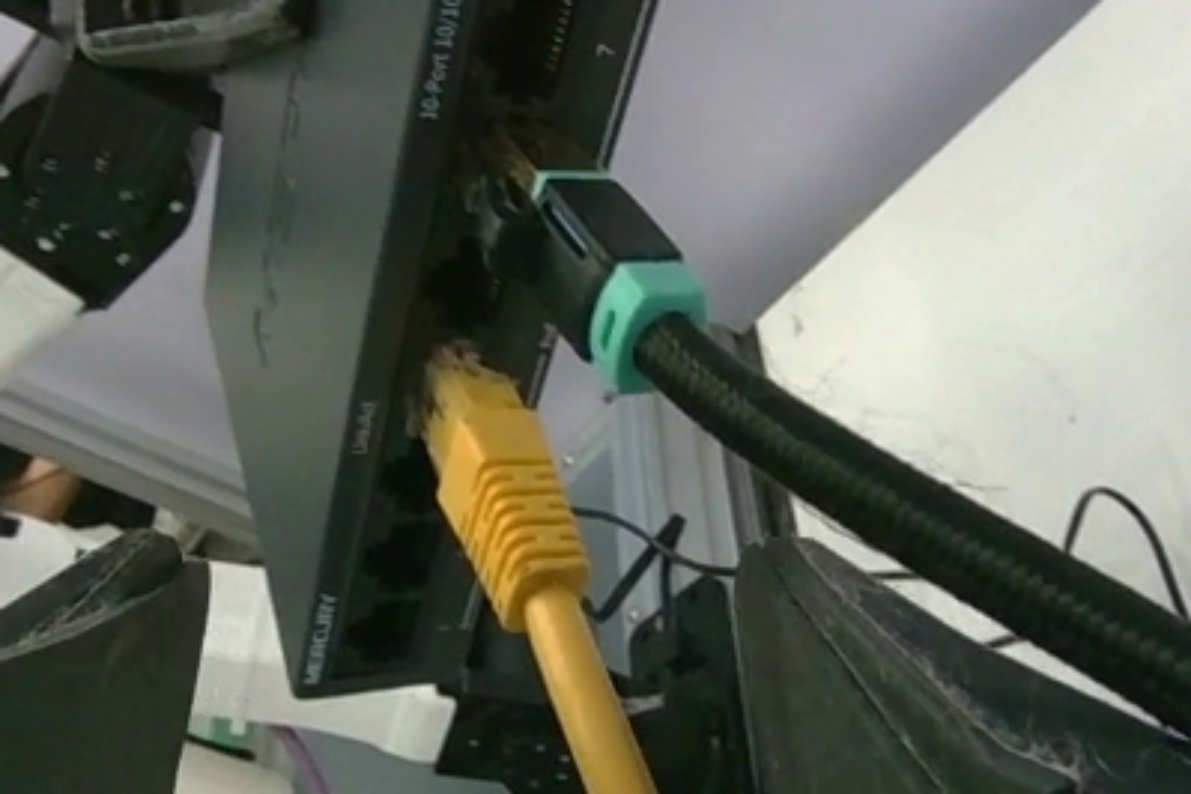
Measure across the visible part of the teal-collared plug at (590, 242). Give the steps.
True span ~ 1.2 cm
Edges: (537, 290), (638, 200)
Span in pixels = sqrt((638 - 537)**2 + (290 - 200)**2) = 135 px
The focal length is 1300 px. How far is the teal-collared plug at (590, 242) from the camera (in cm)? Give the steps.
Distance = focal length * true span / span in pixels = 1300 * 1.2 / 135 = 11.6 cm
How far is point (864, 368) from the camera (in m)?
0.65
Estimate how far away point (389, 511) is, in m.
0.16
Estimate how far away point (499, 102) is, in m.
0.13
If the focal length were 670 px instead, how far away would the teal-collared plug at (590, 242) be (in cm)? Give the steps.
Distance = focal length * true span / span in pixels = 670 * 1.2 / 135 = 6.0 cm
